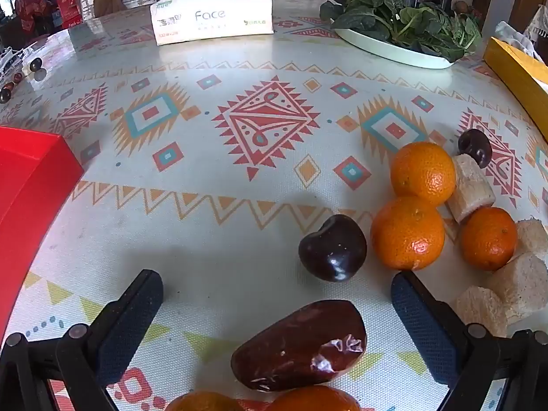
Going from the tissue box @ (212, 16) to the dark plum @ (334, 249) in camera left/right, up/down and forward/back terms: 9.3 cm right, 21.5 cm down and 14.4 cm back.
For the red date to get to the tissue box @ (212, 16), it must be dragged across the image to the left.
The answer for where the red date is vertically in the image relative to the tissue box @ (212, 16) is down.
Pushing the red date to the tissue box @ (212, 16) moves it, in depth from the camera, farther
